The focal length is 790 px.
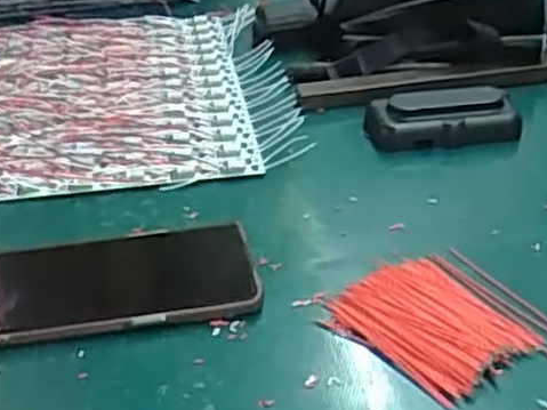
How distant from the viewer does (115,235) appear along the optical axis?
48.0 centimetres

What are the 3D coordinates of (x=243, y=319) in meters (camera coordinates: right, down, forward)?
(-0.016, 0.062, 0.430)

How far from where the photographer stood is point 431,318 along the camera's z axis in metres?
0.417

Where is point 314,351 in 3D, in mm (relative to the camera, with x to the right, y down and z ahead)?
(21, 75, 409)

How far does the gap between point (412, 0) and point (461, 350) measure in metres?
0.332

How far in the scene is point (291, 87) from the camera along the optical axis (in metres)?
0.623

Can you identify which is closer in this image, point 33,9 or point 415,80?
point 415,80

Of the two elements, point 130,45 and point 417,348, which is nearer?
point 417,348

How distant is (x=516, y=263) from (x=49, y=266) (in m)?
0.272

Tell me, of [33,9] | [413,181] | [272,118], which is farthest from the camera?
[33,9]

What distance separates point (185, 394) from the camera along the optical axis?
0.391m

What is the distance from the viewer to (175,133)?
22.80 inches

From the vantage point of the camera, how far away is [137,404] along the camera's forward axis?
385mm

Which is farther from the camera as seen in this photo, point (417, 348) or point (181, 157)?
point (181, 157)

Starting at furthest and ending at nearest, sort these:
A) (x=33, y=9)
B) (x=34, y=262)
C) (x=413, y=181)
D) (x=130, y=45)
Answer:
(x=33, y=9) > (x=130, y=45) > (x=413, y=181) > (x=34, y=262)

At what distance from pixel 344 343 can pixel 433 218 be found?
0.123 metres

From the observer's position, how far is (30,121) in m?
0.595

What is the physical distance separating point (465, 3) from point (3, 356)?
0.426 m

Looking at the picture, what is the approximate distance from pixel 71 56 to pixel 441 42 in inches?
12.72

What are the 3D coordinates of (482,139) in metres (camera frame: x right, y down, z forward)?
(0.147, -0.046, 0.566)

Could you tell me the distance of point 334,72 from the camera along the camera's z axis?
2.056ft

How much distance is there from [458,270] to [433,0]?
264 millimetres

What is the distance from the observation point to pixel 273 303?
44.3cm
